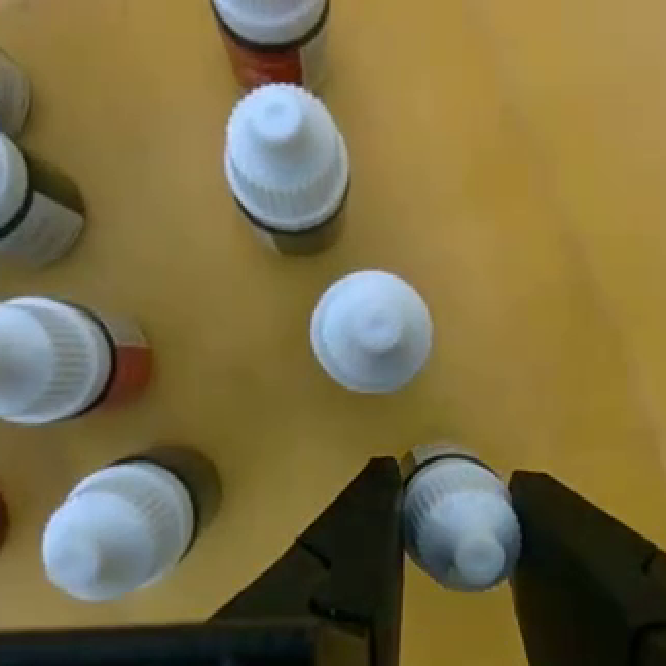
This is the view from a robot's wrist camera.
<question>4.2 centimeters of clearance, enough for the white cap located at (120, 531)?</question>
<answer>yep</answer>
